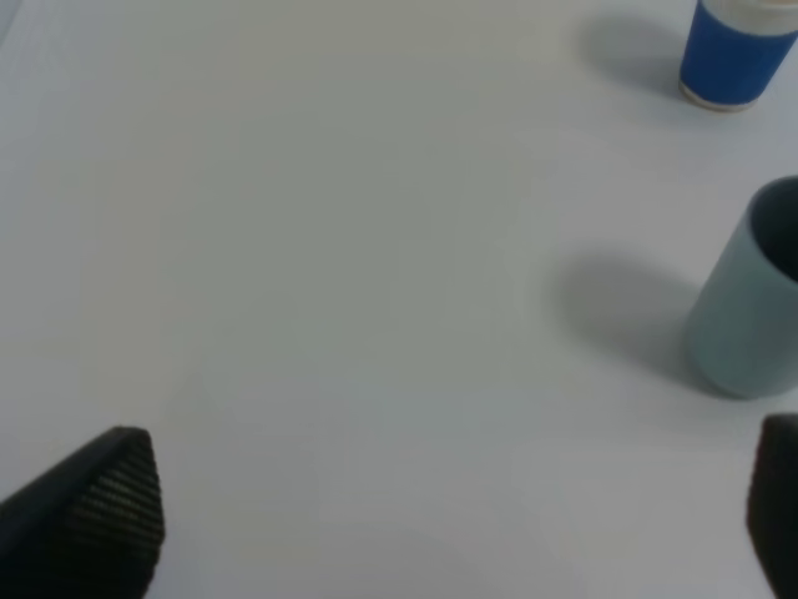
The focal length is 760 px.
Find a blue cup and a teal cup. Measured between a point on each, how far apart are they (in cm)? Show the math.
Blue cup: at (741, 40), depth ≈ 45.6 cm
Teal cup: at (743, 317), depth ≈ 34.7 cm
Difference in the image plane ≈ 16.9 cm
Depth difference = 45.6 - 34.7 = 10.9 cm
Straight-line distance = sqrt(difference in the image plane^2 + depth difference^2) = sqrt(16.9^2 + 10.9^2) = 20.1 cm
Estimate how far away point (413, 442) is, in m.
0.367
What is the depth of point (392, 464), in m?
0.360
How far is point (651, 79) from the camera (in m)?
0.531
